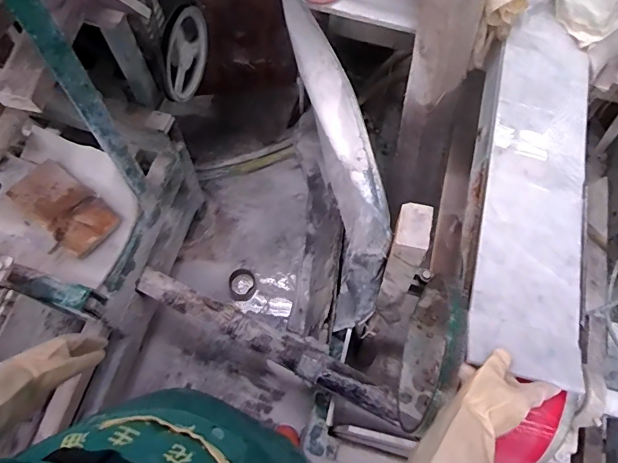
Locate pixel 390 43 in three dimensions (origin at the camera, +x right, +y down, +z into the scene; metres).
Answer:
(0.194, -0.449, 1.047)

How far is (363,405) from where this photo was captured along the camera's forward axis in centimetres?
90.5

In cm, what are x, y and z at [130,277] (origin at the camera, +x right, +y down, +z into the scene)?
(-40.2, 10.4, 99.3)

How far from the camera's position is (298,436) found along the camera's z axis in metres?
1.210

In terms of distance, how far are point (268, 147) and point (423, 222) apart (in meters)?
0.925

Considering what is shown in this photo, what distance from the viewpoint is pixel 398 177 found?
105.1 cm

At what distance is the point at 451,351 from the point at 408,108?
548 millimetres

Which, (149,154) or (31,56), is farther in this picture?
(149,154)

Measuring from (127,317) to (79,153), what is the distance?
1.291 feet

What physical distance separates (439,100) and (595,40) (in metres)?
0.274

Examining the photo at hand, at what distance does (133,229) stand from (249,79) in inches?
30.32

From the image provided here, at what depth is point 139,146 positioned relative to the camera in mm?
1036

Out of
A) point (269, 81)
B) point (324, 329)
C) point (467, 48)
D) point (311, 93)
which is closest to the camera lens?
point (467, 48)

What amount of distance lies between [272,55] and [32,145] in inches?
31.24

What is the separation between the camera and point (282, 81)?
5.018 ft

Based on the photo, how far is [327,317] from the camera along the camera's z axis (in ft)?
3.710

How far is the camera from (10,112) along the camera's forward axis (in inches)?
31.41

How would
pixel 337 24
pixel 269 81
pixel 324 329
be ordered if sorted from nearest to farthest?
pixel 337 24 < pixel 324 329 < pixel 269 81

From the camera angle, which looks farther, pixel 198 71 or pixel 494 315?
pixel 198 71

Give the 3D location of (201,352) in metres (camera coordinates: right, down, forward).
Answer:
(-0.307, 0.347, 1.260)

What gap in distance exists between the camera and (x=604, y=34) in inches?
29.98

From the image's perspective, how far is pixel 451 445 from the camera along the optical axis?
43.2cm

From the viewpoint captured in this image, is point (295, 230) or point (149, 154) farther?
point (295, 230)
